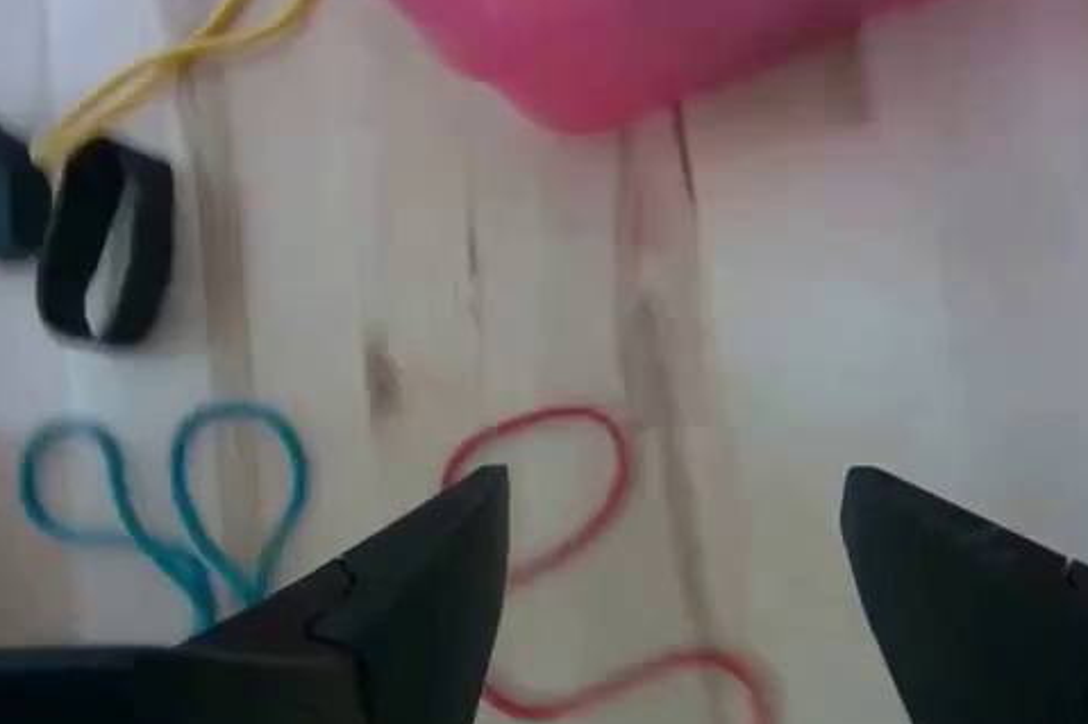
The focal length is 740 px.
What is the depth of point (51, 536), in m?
0.196
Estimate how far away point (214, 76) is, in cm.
20.1
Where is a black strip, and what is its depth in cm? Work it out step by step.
Position in the image: (110, 171)
Edges: (86, 339), (135, 153)
Apparent span = √((135 − 86)² + (339 − 153)²) = 192 px
True span ≈ 5.2 cm
Depth = focal length × true span / apparent span = 740 × 5.2 / 192 = 20.0 cm
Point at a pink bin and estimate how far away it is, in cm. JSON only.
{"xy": [598, 35], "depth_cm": 13.1}
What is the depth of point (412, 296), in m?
0.186
